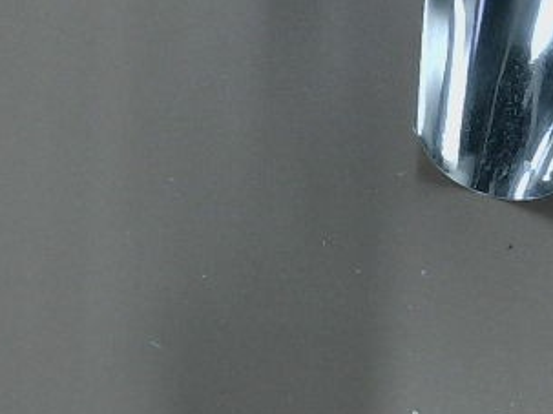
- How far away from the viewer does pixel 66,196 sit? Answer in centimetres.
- 38.7 centimetres.
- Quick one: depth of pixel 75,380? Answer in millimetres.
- 377 millimetres.
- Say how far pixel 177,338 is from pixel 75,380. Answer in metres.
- 0.049 metres.
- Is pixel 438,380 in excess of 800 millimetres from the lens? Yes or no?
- No.
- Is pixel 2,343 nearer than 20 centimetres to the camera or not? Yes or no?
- No.
